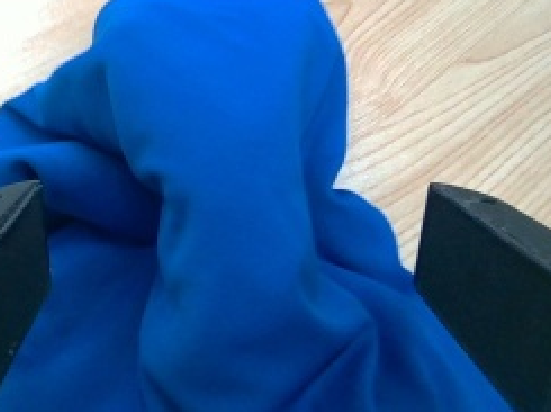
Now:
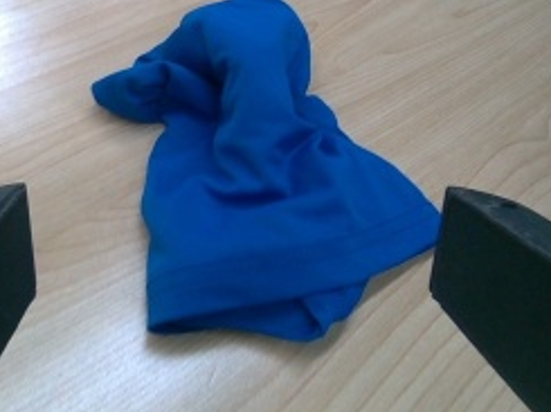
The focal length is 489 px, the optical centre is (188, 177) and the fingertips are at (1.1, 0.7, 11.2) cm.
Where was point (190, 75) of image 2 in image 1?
[88, 165]
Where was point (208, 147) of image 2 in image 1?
[130, 322]
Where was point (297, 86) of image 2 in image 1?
[320, 175]
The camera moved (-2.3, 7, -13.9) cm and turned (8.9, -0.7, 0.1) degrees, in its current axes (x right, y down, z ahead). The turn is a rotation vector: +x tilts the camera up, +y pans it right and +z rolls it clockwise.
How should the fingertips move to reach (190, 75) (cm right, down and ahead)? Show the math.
In image 1: (88, 165)
Lens distortion: small
Corrected for the turn = (88, 165) rotated by (-8.9, 0.7, -0.1) degrees = (93, 241)
Shift in y = 241 - 75 = 166 px
Pixels from centre = 241 - 177 = 64 px
Depth = (focal length · move down - pixels from centre · move ahead) / shift = (489 · 7 - 64 · (-13.9)) / 166 = (3423 - (-889.6)) / 166 = 4312.6 / 166 = 26.0 cm
Right of the camera = (x - centre x) · depth / focal length = (190 - 188) · 26.0 / 489 = 0.1 cm
Down from the camera = (y - centre y) · depth / focal length = (75 - 177) · 26.0 / 489 = -5.4 cm
From the fingertips = (right, down, depth) - fingertips = (0.1, -5.4, 26.0) - (1.1, 0.7, 11.2) = (-1.0, -6.1, 14.8) cm
If I closed now, would that point be between the fingertips? no
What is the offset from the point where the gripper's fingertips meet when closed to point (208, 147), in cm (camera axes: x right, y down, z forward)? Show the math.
In image 1: (130, 322)
Lens distortion: small
Corrected for the turn = (130, 322) rotated by (-8.9, 0.7, -0.1) degrees = (133, 409)
Shift in y = 409 - 147 = 262 px
Pixels from centre = 409 - 177 = 232 px
Depth = (focal length · move down - pixels from centre · move ahead) / shift = (489 · 7 - 232 · (-13.9)) / 262 = (3423 - (-3224.8)) / 262 = 6647.8 / 262 = 25.4 cm
Right of the camera = (x - centre x) · depth / focal length = (208 - 188) · 25.4 / 489 = 1.0 cm
Down from the camera = (y - centre y) · depth / focal length = (147 - 177) · 25.4 / 489 = -1.6 cm
From the fingertips = (right, down, depth) - fingertips = (1.0, -1.6, 25.4) - (1.1, 0.7, 11.2) = (-0.1, -2.3, 14.2) cm
If I closed now, would that point be between the fingertips? no
